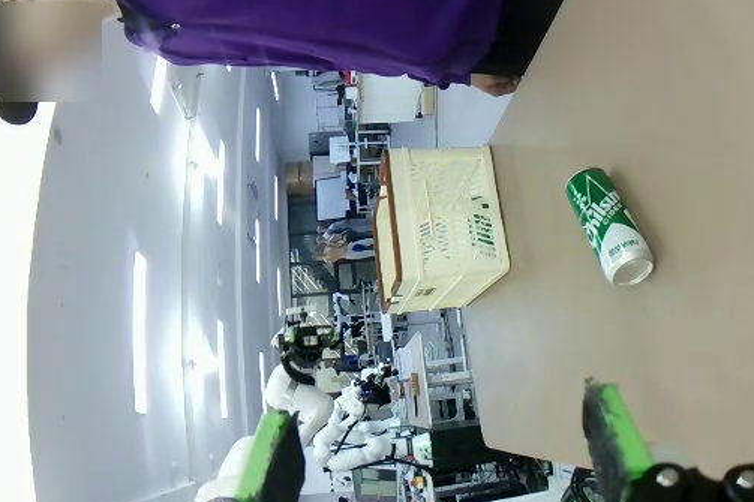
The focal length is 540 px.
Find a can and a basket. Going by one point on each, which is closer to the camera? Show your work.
Can: at (609, 228), depth ≈ 53.1 cm
Basket: at (442, 230), depth ≈ 95.7 cm
Comparison: 53.1 < 95.7
Closer: can
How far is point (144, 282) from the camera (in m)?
3.35
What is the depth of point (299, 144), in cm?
526.0
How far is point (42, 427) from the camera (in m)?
1.82
